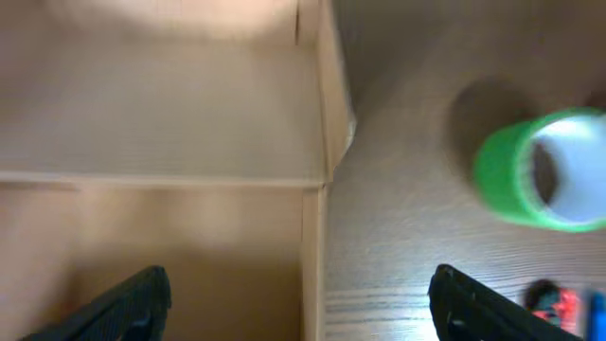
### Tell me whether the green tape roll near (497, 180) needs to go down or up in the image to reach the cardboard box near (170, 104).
Up

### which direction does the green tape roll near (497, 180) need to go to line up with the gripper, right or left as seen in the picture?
Left

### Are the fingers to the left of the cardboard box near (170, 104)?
No

